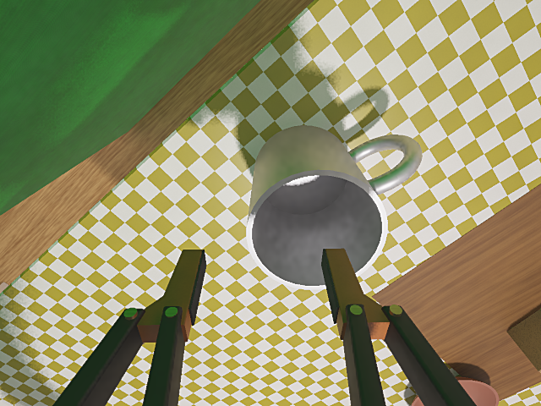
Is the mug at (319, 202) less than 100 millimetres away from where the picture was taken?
Nope.

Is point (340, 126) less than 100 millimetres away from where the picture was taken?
Nope.

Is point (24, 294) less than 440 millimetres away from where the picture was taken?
Yep.

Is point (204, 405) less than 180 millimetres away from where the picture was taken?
Nope.

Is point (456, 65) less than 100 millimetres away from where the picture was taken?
Nope.

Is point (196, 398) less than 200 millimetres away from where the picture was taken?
Nope.

